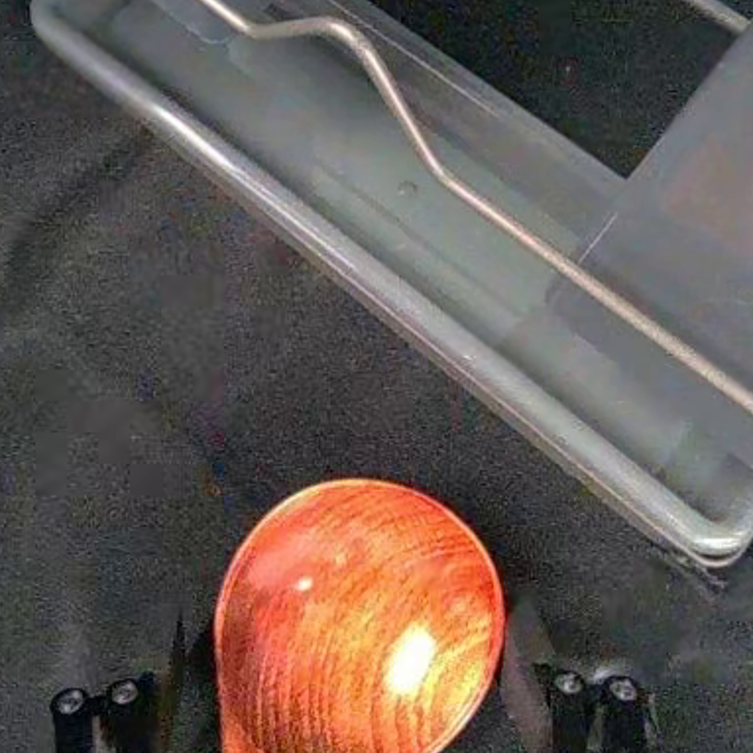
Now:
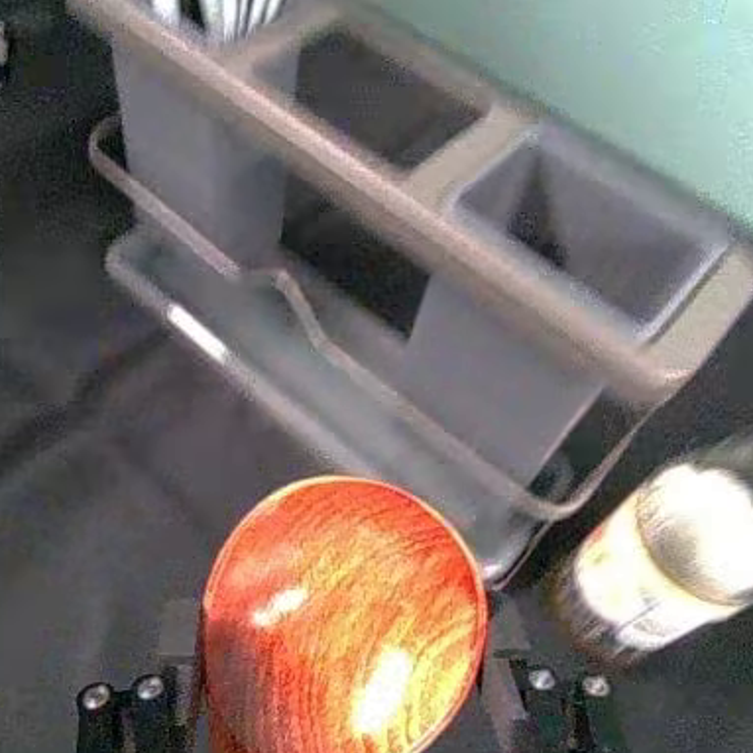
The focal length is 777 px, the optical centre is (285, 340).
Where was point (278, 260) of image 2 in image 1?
[321, 2]
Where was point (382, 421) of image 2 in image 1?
[520, 283]
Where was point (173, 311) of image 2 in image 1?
[152, 107]
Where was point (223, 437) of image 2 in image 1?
[251, 320]
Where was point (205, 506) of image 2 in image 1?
[230, 439]
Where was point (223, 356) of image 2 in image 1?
[241, 183]
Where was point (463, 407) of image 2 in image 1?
out of view
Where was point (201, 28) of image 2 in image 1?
out of view
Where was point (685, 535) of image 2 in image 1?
out of view
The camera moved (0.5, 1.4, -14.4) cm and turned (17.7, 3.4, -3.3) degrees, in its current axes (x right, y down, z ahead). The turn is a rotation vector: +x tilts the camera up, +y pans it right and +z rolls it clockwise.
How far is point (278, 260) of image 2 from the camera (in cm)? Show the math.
In image 1: (321, 2)
Lens distortion: small
With the camera's turn undone = (321, 2) rotated by (-17.7, -3.4, 3.3) degrees = (285, 262)
Shift in x = 285 - 278 = 7 px, too small to triangulate
Estimated depth: about 38.2 cm
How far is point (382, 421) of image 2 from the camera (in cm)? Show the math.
In image 1: (520, 283)
Lens distortion: small
With the camera's turn undone = (520, 283) rotated by (-17.7, -3.4, 3.3) degrees = (472, 538)
Shift in y = 538 - 421 = 117 px
Pixels from centre = 538 - 340 = 198 px
Depth = (focal length * move down - pixels from centre * move ahead) / shift = (777 * 1.4 - 198 * (-14.4)) / 117 = (1087.8 - (-2851.2)) / 117 = 3939 / 117 = 33.7 cm
